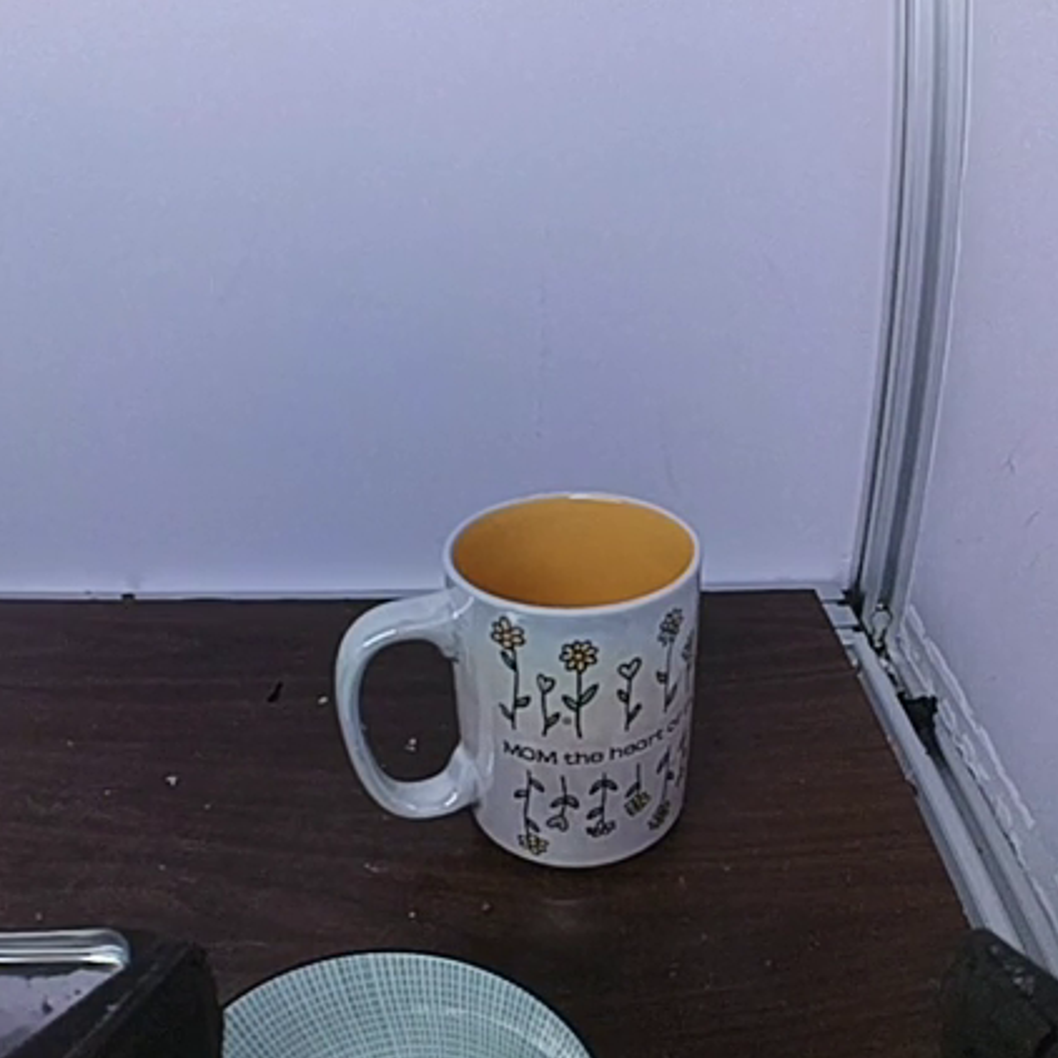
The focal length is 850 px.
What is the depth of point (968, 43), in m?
0.350
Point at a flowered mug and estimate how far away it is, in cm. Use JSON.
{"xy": [562, 618], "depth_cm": 24.9}
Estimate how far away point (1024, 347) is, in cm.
34.8
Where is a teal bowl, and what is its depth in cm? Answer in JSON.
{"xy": [357, 1051], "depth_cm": 19.9}
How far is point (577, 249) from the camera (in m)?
0.438
